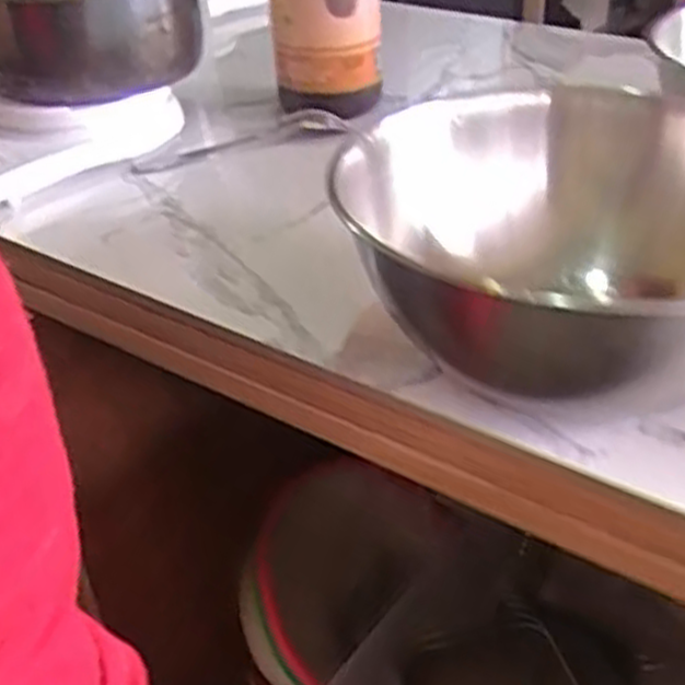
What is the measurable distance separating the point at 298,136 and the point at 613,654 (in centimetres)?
44.2

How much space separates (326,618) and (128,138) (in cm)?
49.1

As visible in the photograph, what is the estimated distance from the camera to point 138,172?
614 mm

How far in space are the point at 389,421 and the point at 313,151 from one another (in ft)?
0.915

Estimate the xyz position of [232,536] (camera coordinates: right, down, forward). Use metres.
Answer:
(-0.094, 0.166, 0.745)

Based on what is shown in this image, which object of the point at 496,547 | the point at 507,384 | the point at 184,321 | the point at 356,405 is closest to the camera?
the point at 507,384

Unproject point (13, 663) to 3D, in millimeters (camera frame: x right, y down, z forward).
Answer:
(-89, 88, 240)

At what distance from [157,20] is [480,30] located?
1.251 ft

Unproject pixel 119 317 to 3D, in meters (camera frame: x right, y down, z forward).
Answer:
(-0.125, -0.013, 0.502)

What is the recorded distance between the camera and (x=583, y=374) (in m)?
0.325

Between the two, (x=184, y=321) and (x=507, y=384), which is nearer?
(x=507, y=384)

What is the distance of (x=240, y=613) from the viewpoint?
78.3 cm

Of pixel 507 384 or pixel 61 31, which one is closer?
pixel 507 384

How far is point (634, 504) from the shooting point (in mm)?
331

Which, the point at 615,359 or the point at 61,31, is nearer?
the point at 615,359

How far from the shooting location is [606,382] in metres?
0.320

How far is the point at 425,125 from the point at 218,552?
1.570 feet

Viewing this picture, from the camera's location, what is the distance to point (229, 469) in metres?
0.714

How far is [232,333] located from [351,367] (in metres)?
0.070

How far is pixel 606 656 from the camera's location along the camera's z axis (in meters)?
0.623

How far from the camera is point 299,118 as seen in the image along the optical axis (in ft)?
2.156

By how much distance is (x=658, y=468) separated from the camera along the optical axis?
0.344m

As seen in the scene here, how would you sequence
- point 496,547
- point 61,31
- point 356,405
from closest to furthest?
point 356,405 < point 61,31 < point 496,547
